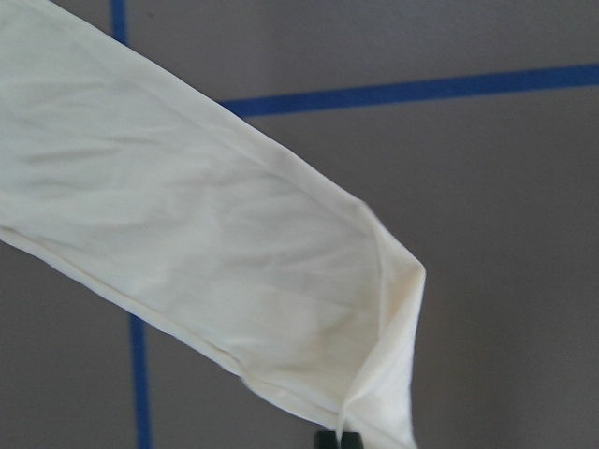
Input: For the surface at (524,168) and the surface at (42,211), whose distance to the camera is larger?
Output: The surface at (42,211).
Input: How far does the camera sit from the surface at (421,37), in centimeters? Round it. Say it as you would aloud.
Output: Twenty-two centimetres.
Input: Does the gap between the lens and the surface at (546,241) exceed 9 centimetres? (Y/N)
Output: Y.
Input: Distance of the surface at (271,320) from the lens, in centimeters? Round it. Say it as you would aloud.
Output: Twenty-three centimetres.
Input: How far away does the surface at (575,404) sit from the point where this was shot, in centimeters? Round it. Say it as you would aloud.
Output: Twenty-one centimetres.
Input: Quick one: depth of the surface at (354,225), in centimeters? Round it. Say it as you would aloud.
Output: Twenty-two centimetres.
